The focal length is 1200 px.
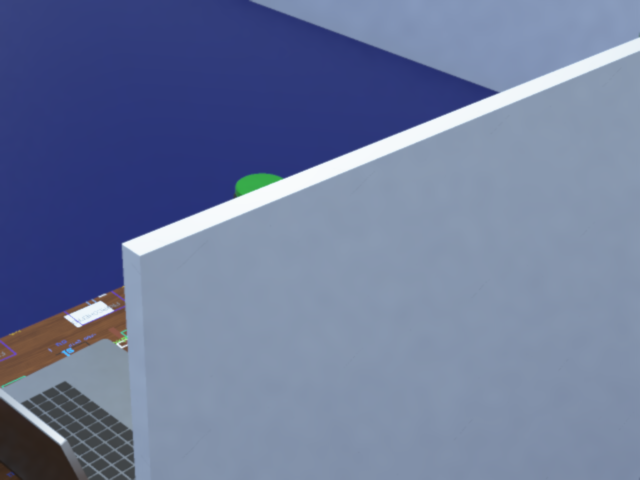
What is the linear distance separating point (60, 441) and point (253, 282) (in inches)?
13.91

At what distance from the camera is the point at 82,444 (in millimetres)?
1430

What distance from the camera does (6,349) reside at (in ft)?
5.288

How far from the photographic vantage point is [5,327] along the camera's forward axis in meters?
3.011

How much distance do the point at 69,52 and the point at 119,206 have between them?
4.156ft

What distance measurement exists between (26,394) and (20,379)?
0.034 m

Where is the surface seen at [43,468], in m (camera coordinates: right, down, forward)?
(-0.289, 0.239, 1.252)

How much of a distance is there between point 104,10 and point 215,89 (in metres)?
0.955

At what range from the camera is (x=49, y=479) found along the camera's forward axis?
1.267 meters

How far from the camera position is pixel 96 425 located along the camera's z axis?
57.52 inches

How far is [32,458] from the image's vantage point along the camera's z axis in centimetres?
126.1

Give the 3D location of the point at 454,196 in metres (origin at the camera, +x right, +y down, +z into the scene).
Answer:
(0.114, -0.037, 1.016)

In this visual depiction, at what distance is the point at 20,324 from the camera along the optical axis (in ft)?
9.925

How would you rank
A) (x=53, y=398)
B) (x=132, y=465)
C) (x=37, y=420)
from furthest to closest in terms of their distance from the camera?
(x=53, y=398)
(x=132, y=465)
(x=37, y=420)

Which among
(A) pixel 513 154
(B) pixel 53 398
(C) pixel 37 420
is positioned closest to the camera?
(A) pixel 513 154

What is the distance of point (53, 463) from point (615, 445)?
69.4 cm

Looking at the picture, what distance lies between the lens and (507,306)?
115.5 cm

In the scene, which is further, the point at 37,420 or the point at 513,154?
the point at 37,420

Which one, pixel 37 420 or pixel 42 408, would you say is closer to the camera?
pixel 37 420

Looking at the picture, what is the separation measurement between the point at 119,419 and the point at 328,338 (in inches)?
22.93

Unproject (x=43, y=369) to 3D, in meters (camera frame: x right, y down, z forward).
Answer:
(-0.360, 0.168, 1.557)

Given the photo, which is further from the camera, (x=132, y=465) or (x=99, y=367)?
(x=99, y=367)

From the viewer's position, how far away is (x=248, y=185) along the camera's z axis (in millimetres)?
1794
